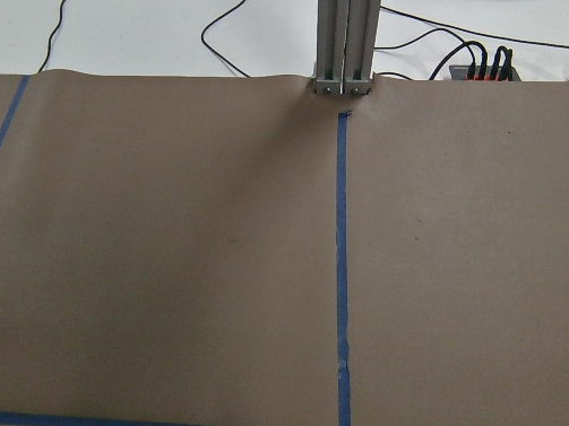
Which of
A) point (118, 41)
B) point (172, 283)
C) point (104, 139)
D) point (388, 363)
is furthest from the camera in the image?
point (118, 41)

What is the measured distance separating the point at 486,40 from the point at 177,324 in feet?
2.054

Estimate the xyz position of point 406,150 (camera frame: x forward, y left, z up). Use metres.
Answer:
(0.575, -0.135, 0.069)

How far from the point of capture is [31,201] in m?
0.562

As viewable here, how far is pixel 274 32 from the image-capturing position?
81.3 centimetres

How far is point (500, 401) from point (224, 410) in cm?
23.1

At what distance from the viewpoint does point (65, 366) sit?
1.557 ft

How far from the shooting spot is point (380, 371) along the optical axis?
46.2cm

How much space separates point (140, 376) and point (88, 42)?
57.2 cm

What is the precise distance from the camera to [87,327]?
19.34 inches

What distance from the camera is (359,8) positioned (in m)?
0.515

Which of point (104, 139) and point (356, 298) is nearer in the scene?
point (356, 298)

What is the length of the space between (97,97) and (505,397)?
541 mm

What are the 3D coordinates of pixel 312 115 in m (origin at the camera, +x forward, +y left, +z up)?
(0.604, -0.033, 0.113)

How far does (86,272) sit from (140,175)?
12.0 cm

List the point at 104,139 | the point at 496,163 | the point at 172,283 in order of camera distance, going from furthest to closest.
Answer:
the point at 104,139, the point at 496,163, the point at 172,283

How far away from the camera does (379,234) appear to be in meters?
0.526

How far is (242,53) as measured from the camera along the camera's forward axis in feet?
2.598

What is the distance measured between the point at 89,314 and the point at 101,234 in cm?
8.5

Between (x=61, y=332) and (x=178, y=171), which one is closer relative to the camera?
(x=61, y=332)

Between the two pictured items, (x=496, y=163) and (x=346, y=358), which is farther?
(x=496, y=163)

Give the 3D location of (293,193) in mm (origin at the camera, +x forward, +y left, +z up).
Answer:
(554, -10, 21)

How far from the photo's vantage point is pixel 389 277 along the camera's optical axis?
50.4cm
